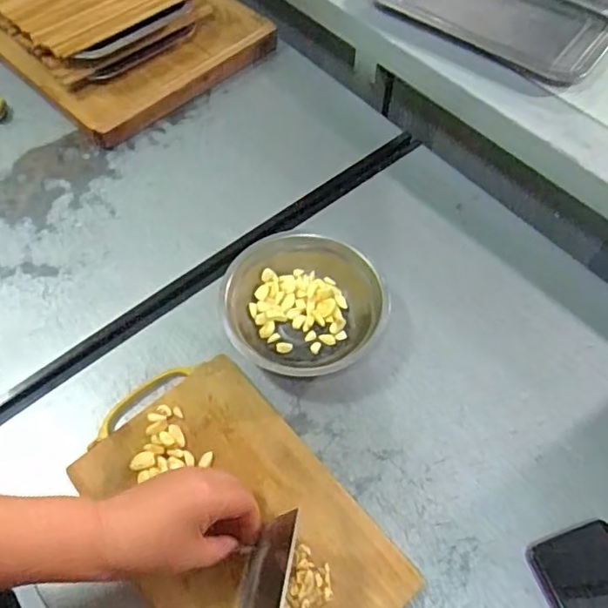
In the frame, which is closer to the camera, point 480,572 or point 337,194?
point 480,572

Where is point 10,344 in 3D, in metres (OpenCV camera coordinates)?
(-0.308, 0.042, 0.611)

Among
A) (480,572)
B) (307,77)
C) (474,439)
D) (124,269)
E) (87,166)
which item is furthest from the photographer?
(307,77)

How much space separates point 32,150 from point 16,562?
545mm

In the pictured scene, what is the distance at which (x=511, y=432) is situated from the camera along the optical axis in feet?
1.84

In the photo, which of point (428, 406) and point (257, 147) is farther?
point (257, 147)

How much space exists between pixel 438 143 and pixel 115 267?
0.50 meters

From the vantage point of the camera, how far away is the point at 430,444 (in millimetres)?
557

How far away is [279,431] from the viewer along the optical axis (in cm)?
54.5

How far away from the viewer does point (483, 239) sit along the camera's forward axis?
2.302 ft

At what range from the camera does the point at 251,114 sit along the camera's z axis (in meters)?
0.78

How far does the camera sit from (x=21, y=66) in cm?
80.0

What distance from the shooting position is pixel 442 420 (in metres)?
0.57

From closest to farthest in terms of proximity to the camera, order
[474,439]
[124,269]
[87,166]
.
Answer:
1. [474,439]
2. [124,269]
3. [87,166]

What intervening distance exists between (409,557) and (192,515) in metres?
0.20

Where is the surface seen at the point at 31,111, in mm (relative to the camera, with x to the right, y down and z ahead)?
(-363, -256, 776)

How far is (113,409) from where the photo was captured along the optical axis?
567 mm

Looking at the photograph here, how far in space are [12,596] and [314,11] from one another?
2.753ft

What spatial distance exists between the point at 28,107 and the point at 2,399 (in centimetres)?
41.9

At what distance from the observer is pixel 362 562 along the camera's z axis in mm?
487

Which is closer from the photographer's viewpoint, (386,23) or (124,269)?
(124,269)

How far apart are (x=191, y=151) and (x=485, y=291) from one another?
40.6 centimetres

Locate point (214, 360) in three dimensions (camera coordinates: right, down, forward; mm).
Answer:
(-89, 56, 583)
